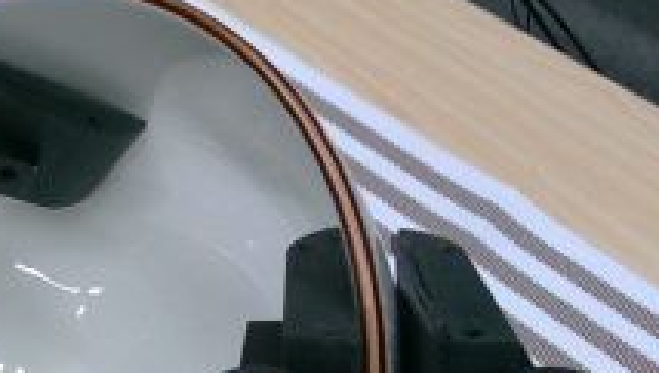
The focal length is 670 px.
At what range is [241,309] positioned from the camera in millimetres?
129

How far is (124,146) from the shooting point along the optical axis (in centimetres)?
11.4

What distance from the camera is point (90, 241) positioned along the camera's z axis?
0.13 metres

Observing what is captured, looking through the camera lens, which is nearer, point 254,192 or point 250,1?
point 254,192

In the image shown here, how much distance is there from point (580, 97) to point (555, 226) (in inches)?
4.07

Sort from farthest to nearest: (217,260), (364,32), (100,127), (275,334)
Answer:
1. (364,32)
2. (217,260)
3. (100,127)
4. (275,334)

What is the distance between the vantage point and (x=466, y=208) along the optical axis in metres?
0.31

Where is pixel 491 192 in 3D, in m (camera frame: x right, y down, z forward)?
(0.077, 0.003, 0.324)

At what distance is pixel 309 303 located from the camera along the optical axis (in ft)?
0.25

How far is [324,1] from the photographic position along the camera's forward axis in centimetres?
40.5

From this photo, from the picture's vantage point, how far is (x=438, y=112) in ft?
1.17

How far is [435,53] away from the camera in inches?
15.33

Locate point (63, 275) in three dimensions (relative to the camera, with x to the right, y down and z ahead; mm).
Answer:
(-55, 18, 135)

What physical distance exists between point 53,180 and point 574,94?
13.40 inches

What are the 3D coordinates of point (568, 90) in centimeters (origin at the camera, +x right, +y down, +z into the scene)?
(13.5, -5.3, 38.8)

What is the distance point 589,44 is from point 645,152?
1.37 meters

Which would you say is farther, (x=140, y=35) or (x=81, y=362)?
(x=81, y=362)

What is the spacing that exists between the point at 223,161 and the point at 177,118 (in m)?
0.01

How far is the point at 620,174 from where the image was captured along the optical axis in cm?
35.0

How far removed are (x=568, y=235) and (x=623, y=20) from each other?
5.226ft

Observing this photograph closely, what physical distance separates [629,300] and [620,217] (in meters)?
0.05

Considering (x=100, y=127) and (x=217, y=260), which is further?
(x=217, y=260)

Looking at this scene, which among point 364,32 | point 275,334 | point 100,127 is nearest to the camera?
point 275,334
